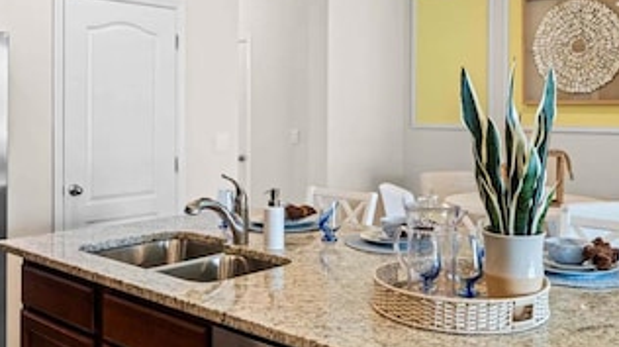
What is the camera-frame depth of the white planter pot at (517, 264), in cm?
150.6
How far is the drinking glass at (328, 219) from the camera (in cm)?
245.3
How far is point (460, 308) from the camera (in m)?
1.473
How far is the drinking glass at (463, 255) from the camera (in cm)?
162.2
